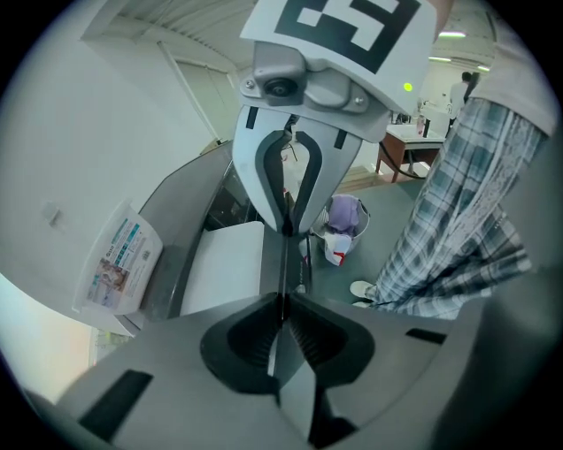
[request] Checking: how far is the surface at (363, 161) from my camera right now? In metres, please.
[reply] 1.875 m
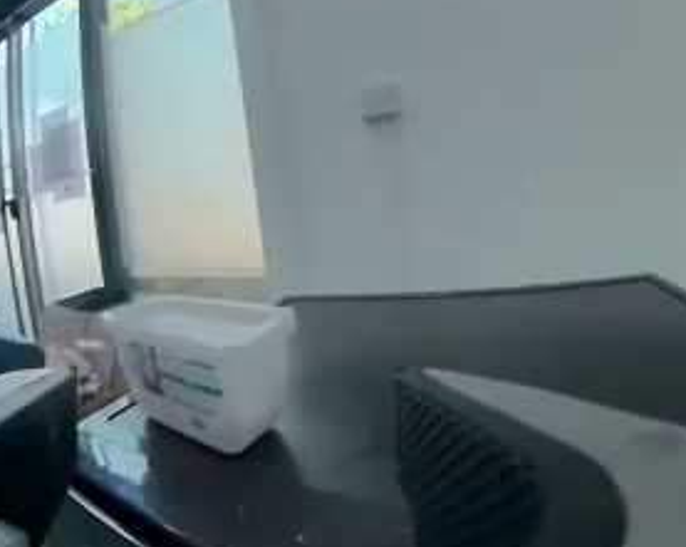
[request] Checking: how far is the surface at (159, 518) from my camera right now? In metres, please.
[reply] 0.197 m
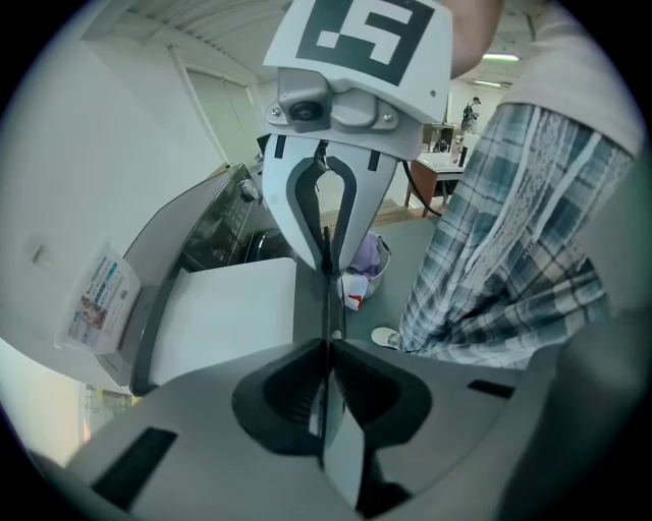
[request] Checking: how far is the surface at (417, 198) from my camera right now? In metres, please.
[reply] 1.407 m
